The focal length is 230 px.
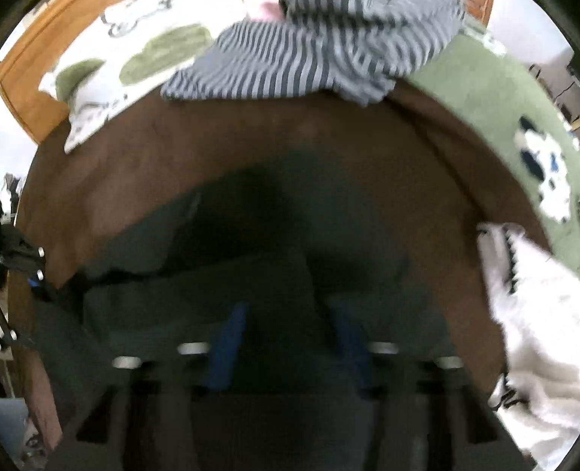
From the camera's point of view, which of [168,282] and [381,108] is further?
[381,108]

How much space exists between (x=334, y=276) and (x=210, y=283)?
0.397ft

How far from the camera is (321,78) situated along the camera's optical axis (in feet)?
0.824

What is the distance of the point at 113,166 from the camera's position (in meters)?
0.301

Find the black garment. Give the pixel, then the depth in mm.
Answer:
(272, 257), 224 mm

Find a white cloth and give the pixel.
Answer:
(538, 317)

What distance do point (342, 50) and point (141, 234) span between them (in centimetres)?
34.1

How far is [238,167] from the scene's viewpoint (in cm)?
26.9

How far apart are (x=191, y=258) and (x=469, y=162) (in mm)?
339

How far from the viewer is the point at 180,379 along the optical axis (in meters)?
0.067

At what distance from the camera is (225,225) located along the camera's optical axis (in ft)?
0.800

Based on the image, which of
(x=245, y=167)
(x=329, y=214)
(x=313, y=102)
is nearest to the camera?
(x=329, y=214)

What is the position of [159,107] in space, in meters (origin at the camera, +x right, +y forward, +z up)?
(-0.248, 0.342, 0.248)

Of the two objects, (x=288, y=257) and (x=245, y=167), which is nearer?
(x=288, y=257)

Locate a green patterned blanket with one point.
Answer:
(496, 105)

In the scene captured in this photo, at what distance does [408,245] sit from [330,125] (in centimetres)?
18.1

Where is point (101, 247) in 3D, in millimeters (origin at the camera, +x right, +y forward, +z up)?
(-270, 250, -15)

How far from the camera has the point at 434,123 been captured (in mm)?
230

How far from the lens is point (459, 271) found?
203 millimetres

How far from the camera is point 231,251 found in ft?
0.759
